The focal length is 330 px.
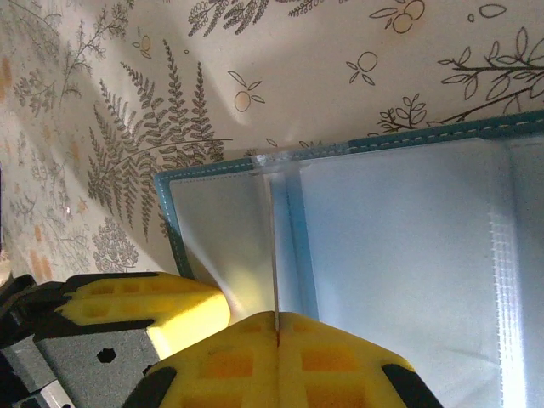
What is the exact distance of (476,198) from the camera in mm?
82

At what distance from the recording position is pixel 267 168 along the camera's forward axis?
0.123 meters

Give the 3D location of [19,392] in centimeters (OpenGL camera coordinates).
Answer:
(-8.8, -6.5, -11.4)

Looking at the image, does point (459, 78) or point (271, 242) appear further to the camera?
point (271, 242)

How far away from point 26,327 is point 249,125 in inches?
4.45

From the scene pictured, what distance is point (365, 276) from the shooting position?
0.104 m

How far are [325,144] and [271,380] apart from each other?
7.3 cm

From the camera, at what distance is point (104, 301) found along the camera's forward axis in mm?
134

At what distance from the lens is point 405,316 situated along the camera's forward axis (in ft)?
0.320

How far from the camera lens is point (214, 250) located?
0.494 feet

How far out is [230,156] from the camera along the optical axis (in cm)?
14.0

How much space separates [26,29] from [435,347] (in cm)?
35.0

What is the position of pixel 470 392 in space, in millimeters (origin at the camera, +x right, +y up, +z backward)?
(54, -52, -90)

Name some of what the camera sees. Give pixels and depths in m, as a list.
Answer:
- card holder [173, 219]: 0.164 m

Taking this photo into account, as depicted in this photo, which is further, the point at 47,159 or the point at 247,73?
the point at 47,159

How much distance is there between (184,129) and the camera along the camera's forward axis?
0.512 feet

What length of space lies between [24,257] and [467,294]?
499mm

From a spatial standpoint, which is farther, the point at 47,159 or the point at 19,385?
the point at 47,159
